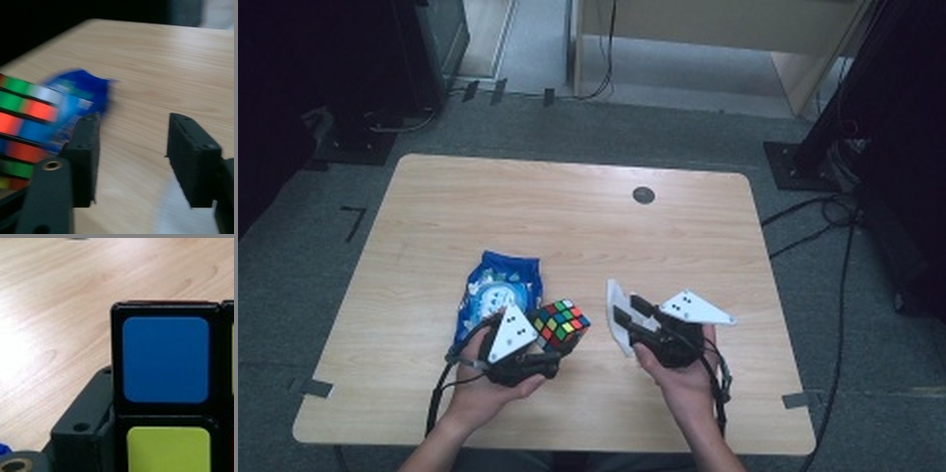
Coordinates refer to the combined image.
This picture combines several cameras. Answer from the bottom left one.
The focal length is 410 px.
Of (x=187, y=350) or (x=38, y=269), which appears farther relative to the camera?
(x=38, y=269)

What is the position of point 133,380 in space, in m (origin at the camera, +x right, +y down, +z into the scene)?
(0.003, 0.005, 0.075)

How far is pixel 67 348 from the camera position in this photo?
12.27 inches

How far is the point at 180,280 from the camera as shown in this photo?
0.364 m

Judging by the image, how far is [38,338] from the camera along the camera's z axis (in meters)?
0.326

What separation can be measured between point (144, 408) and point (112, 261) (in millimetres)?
346

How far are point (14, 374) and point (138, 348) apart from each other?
0.765 ft

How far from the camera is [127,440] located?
7.6cm

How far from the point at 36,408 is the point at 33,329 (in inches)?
3.41

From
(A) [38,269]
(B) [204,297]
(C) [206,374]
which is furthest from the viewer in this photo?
(A) [38,269]

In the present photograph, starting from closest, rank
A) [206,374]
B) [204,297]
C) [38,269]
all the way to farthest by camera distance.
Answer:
[206,374]
[204,297]
[38,269]

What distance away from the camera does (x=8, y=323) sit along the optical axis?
347 millimetres

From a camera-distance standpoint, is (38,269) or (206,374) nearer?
(206,374)

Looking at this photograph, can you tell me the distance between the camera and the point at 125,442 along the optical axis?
76 millimetres

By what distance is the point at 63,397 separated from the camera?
272 millimetres

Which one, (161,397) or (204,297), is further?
(204,297)

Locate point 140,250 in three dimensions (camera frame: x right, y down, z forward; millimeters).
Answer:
(25, -103, 419)

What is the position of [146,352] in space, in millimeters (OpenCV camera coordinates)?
(5, -1, 74)

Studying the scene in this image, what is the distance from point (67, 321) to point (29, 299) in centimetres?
5.2

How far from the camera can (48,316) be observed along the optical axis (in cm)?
34.7

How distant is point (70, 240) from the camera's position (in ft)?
1.492

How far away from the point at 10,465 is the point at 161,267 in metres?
0.334

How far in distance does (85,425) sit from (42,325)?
272 millimetres
